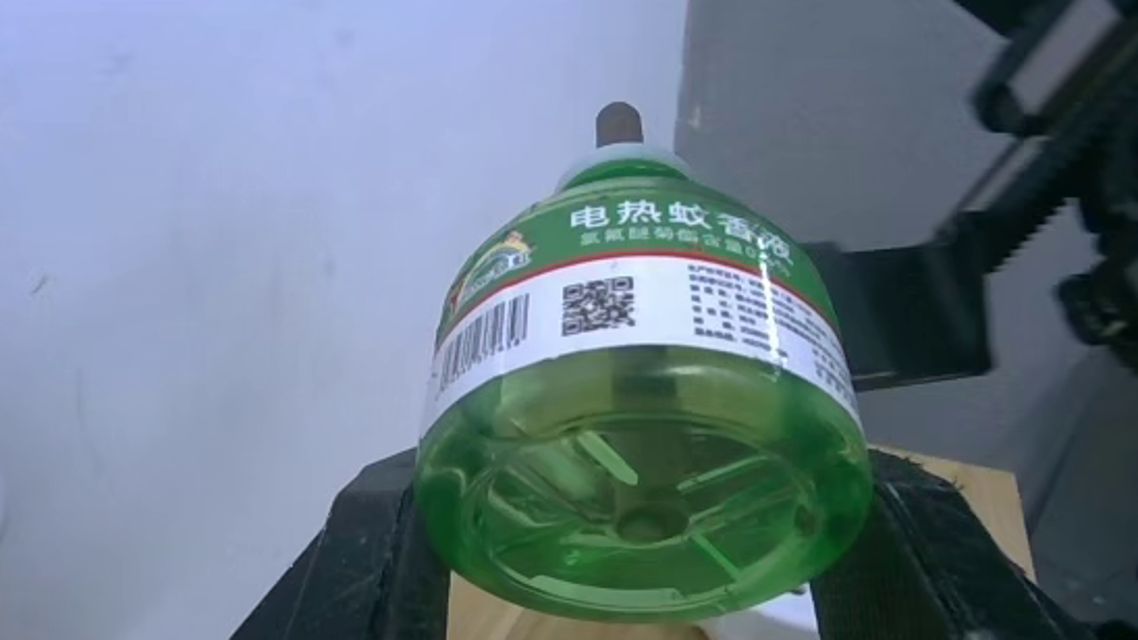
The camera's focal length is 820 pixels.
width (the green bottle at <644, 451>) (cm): 4.7
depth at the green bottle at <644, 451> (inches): 2.8
